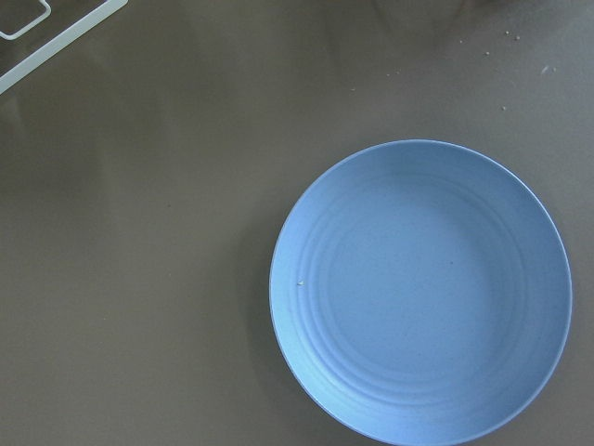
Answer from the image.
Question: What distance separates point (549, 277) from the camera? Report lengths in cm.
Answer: 33.3cm

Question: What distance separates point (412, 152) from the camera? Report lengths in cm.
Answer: 33.7cm

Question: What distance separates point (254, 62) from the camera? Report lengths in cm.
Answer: 36.1cm

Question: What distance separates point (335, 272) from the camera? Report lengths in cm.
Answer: 34.5cm

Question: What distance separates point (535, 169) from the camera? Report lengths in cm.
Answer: 35.6cm

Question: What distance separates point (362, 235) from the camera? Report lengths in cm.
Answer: 34.8cm

